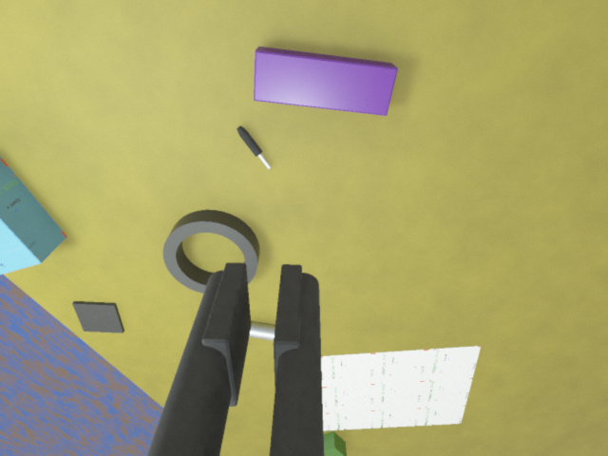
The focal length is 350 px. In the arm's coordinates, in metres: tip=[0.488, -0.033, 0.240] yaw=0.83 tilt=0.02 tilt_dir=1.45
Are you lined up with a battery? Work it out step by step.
Battery: pixel (262, 331)
Going straight down, the gripper lands at: (291, 96)
Error right in the picture ≈ -0.037 m
Error up in the picture ≈ -0.301 m
Picture right, in the arm's axes = (cos(yaw), sin(yaw)) = (cos(0.83), sin(0.83)) = (0.675, 0.738)
Picture up, in the arm's axes = (-sin(yaw), cos(yaw)) = (-0.738, 0.675)
Move = error right * picture right + error up * picture up = -0.037 * (0.675, 0.738) + (-0.301) * (-0.738, 0.675) = (0.197, -0.230) m
New position = tip + move = (0.488, -0.033) + (0.197, -0.230) = (0.685, -0.263) m
Length of the move = sqrt(0.197^2 + (-0.230)^2) = 0.303 m
Lined up (within 0.02 m)? 0.303 >= 0.02, so no
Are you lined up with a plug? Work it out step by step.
Plug: pixel (252, 144)
Going straight down, the gripper lands at: (291, 96)
Error right in the picture ≈ -0.038 m
Error up in the picture ≈ -0.049 m
Picture right, in the arm's axes = (cos(yaw), sin(yaw)) = (cos(0.83), sin(0.83)) = (0.675, 0.738)
Picture up, in the arm's axes = (-sin(yaw), cos(yaw)) = (-0.738, 0.675)
Move = error right * picture right + error up * picture up = -0.038 * (0.675, 0.738) + (-0.049) * (-0.738, 0.675) = (0.011, -0.061) m
New position = tip + move = (0.488, -0.033) + (0.011, -0.061) = (0.499, -0.094) m
Length of the move = sqrt(0.011^2 + (-0.061)^2) = 0.062 m
Lined up (within 0.02 m)? 0.062 >= 0.02, so no
